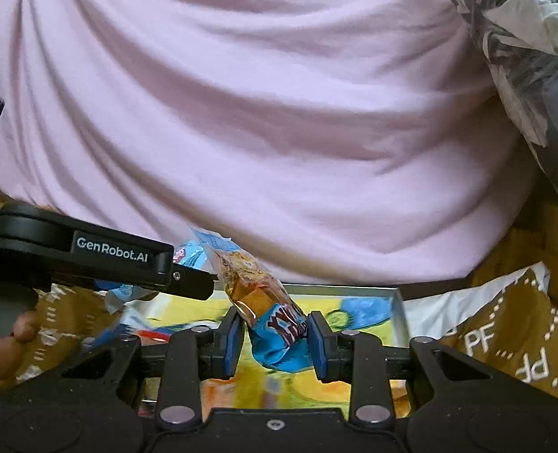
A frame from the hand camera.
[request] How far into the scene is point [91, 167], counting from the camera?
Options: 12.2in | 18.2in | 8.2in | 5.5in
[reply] 18.2in
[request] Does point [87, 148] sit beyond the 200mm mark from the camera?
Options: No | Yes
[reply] Yes
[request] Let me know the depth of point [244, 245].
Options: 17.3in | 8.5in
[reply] 17.3in
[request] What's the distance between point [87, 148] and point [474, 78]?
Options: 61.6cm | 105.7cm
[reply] 61.6cm
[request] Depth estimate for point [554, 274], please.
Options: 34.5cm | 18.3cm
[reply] 34.5cm
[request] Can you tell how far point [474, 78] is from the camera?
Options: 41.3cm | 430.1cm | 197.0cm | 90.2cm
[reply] 41.3cm
